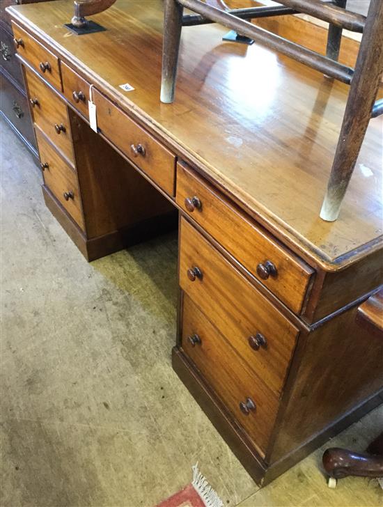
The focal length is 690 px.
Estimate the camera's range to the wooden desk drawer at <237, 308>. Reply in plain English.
The scene depth at the wooden desk drawer at <237, 308> is 1.64 m.
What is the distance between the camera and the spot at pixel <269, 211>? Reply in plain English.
The spot at pixel <269, 211> sits 1.41 m from the camera.
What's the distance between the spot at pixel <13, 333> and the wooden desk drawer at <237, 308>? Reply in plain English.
Taking depth into account, the spot at pixel <13, 333> and the wooden desk drawer at <237, 308> are 0.95 m apart.
